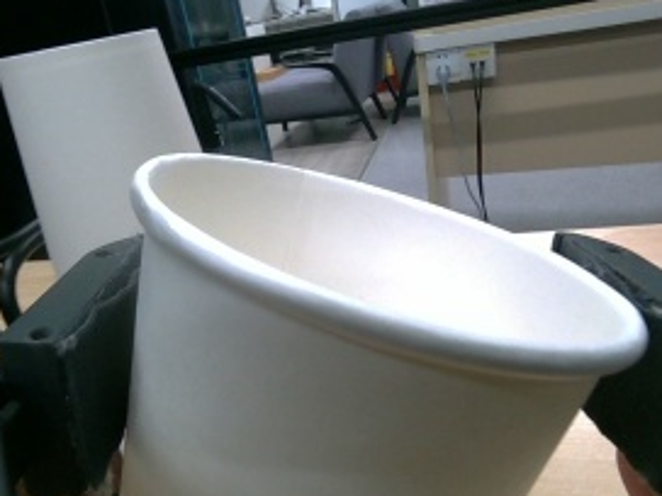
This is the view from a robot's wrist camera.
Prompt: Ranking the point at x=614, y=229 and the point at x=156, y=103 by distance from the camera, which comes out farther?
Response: Looks like the point at x=614, y=229.

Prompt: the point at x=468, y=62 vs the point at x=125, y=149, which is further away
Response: The point at x=468, y=62, by depth.

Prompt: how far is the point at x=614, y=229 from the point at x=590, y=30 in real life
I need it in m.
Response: Estimated: 1.08 m.

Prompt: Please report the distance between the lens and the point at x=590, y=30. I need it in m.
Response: Roughly 1.28 m.

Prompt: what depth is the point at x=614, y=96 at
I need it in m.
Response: Looks like 1.34 m.

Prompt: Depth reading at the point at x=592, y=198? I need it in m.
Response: About 2.06 m from the camera.

